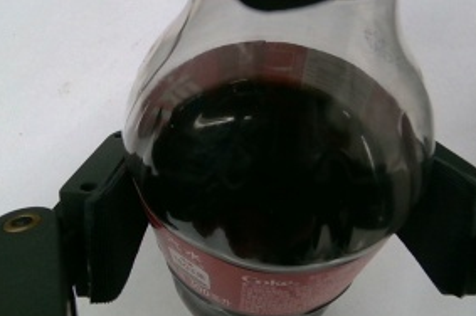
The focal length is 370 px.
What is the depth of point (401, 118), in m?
0.07
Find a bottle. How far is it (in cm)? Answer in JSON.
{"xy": [280, 142], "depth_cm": 6.7}
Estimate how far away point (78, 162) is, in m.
0.21
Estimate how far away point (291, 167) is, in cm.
6.8
